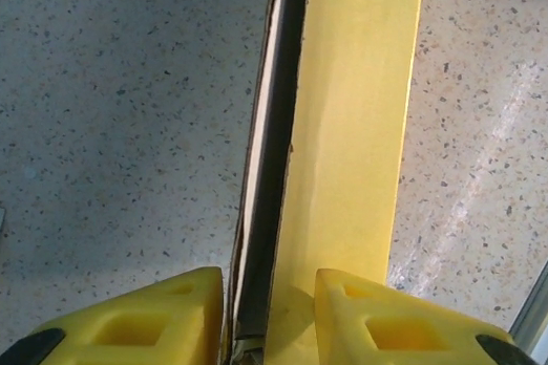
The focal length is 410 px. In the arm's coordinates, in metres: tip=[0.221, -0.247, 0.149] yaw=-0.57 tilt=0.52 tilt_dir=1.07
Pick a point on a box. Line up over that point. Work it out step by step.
Box: at (353, 100)
Spot straight below the gripper: (269, 291)
Gap right in the picture ~ 0.020 m
Gap up in the picture ~ 0.043 m
Picture right, in the arm's axes = (cos(yaw), sin(yaw)) = (cos(-0.57), sin(-0.57)) = (0.842, -0.540)
Picture up, in the arm's axes = (-sin(yaw), cos(yaw)) = (0.540, 0.842)
Move = gap right * picture right + gap up * picture up = 0.020 * (0.842, -0.540) + 0.043 * (0.540, 0.842) = (0.040, 0.025) m
Goal = tip + move = (0.221, -0.247) + (0.040, 0.025) = (0.261, -0.222) m
Distance to move = sqrt(0.040**2 + 0.025**2) = 0.047 m
Already lined up (within 0.02 m)? 0.047 >= 0.02, so no
